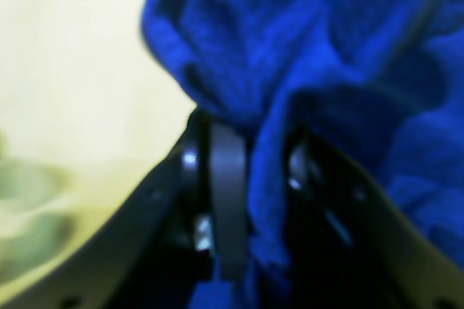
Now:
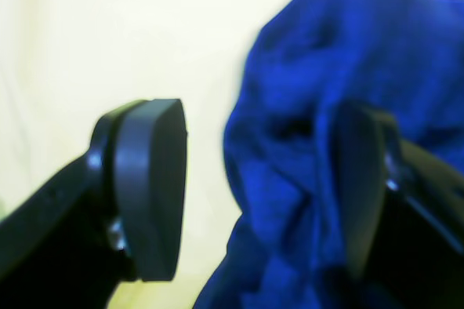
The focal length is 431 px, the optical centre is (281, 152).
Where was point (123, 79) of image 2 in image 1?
[130, 40]
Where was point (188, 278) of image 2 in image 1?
hidden
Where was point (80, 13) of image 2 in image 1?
out of view
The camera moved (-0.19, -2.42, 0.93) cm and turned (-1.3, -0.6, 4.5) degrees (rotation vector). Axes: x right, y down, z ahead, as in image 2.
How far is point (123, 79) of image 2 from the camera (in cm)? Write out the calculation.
Match in image 1: (130, 40)
Lens distortion: small
Corrected for the turn = (130, 40) rotated by (1.3, 0.6, -4.5) degrees = (125, 42)
Shift in y = 42 - 79 = -37 px
Pixels from centre = 42 - 152 = -110 px
Depth = (focal length * move down - pixels from centre * move ahead) / shift = (431 * (-2.42) - (-110) * 0.93) / (-37) = (-1043.02 - (-102.3)) / (-37) = -940.72 / (-37) = 25.4 cm
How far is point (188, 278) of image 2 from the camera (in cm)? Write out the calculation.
Match in image 1: hidden, so can't triangulate
Depth ~ 21.5 cm
